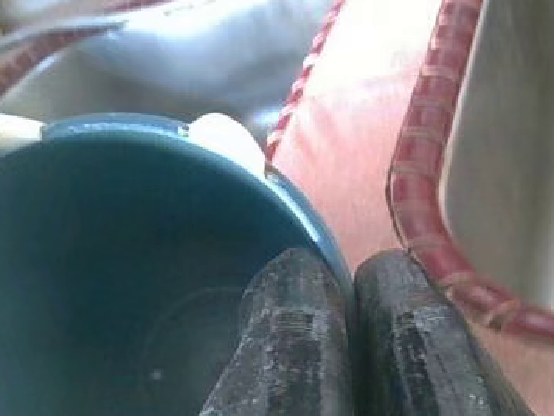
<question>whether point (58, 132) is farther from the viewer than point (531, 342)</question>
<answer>no</answer>
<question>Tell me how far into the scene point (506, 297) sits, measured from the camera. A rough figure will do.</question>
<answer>178 mm from the camera.</answer>
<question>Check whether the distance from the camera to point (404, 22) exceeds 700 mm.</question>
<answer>no</answer>
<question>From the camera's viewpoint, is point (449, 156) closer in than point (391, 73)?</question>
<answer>yes</answer>
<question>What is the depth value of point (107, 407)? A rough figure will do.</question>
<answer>Looks like 145 mm.</answer>
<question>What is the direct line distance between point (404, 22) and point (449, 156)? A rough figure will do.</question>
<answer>Roughly 96 mm in a straight line.</answer>
